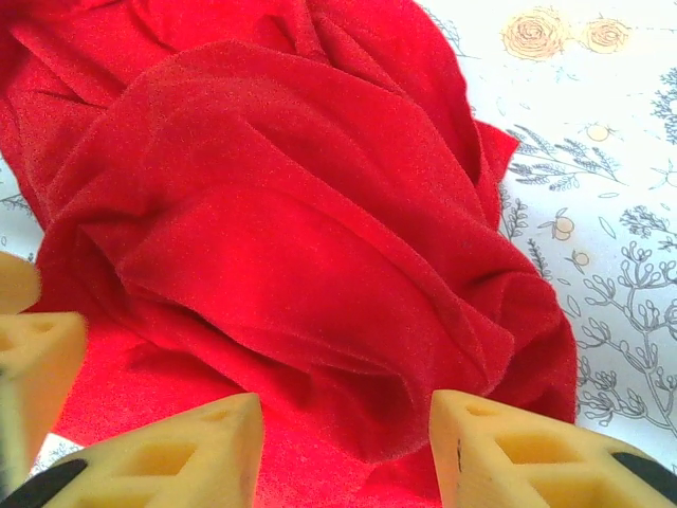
what is distance between pixel (538, 280) and pixel (110, 467)
Use centimeters.
16.9 centimeters

Which one is farther, camera-wise: pixel (661, 233) or pixel (222, 490)?
Pixel (661, 233)

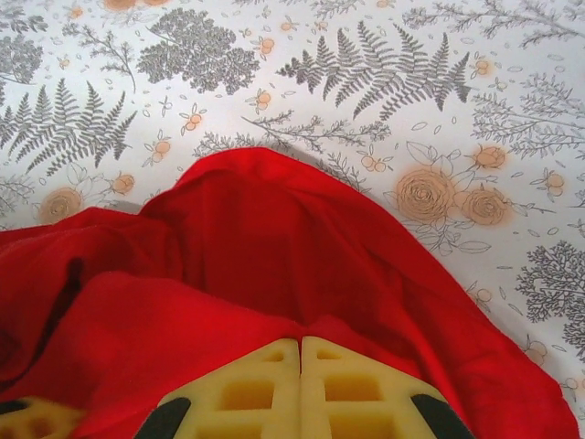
what is distance between pixel (96, 241) and pixel (441, 23)
Use centimeters.
32.0 centimeters

Which one is farther, camera-wise: pixel (96, 241) or pixel (303, 73)?
Pixel (303, 73)

